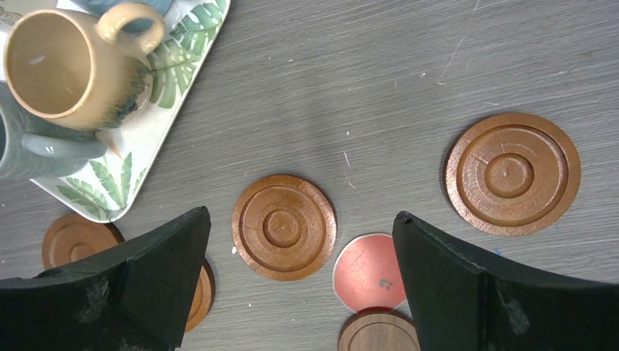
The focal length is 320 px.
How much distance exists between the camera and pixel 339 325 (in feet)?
1.081

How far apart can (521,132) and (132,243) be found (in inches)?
11.97

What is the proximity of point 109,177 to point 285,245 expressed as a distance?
214 mm

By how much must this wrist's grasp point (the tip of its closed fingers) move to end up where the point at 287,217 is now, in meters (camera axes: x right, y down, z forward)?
(-0.015, 0.020, 0.171)

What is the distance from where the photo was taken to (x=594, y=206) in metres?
0.276

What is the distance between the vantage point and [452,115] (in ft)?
0.948

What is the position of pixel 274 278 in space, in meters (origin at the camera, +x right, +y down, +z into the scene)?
(-0.032, 0.102, 0.325)

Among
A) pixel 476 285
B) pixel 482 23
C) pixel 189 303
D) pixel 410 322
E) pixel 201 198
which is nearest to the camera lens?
pixel 476 285

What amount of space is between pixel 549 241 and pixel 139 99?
399 mm

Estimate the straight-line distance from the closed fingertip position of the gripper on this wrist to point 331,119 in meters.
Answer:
0.179

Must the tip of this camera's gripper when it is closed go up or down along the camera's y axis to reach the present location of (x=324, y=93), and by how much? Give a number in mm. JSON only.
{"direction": "up", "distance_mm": 102}

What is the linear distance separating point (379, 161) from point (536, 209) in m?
0.143

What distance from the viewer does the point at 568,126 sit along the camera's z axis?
0.896ft

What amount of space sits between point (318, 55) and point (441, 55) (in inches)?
4.44

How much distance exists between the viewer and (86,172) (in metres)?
0.358

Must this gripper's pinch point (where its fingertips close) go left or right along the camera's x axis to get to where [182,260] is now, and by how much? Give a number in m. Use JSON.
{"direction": "left", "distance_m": 0.043}

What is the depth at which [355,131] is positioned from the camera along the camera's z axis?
306mm

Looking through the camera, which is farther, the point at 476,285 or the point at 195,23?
the point at 195,23

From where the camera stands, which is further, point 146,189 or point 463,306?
point 146,189

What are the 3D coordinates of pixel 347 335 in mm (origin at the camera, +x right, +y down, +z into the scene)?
(43, 158, 320)

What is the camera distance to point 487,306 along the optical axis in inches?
2.86

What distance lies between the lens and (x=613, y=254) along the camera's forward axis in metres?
0.277

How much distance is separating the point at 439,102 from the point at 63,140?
1.129ft

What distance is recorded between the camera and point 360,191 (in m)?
0.311

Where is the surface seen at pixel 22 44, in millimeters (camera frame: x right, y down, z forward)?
(-234, -111, 259)

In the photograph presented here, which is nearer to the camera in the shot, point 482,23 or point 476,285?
point 476,285

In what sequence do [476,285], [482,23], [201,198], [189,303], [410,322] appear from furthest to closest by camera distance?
[201,198] → [410,322] → [482,23] → [189,303] → [476,285]
